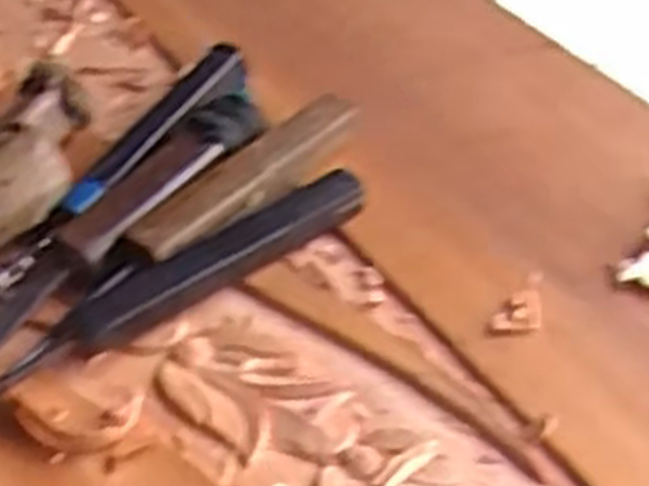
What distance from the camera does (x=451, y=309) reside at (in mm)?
488

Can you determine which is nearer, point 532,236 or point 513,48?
point 532,236

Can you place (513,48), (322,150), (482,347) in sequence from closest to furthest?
(482,347), (322,150), (513,48)

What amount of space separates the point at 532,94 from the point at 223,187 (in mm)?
179

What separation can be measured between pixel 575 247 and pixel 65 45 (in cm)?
31.7

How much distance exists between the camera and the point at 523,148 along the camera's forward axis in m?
0.564

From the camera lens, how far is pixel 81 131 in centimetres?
57.5

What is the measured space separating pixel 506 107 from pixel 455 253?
11.1 centimetres

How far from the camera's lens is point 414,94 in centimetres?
60.8

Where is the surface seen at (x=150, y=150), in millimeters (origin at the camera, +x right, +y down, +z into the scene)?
(-83, -44, 543)

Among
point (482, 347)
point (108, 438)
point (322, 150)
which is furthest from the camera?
point (322, 150)

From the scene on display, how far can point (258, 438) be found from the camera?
1.443ft

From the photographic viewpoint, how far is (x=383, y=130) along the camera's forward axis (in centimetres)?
57.2

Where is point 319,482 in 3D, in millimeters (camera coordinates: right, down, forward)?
(-2, 89, 425)

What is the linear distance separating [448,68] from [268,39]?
0.115m

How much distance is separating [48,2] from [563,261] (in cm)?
36.4

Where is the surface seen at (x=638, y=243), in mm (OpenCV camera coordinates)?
(135, 0, 509)

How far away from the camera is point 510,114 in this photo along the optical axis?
1.915 feet

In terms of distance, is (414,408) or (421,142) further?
(421,142)

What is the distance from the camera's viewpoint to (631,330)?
475 mm

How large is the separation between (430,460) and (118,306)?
142 mm

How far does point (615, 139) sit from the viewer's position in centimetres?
58.4
